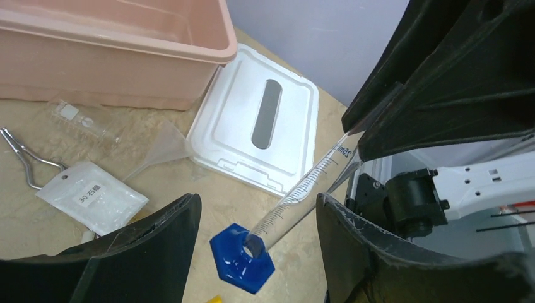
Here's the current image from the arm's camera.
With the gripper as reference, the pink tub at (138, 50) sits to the left.
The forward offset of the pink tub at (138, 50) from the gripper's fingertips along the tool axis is 17.6 cm.
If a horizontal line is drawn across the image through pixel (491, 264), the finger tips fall above it.
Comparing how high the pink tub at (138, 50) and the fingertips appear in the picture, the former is higher.
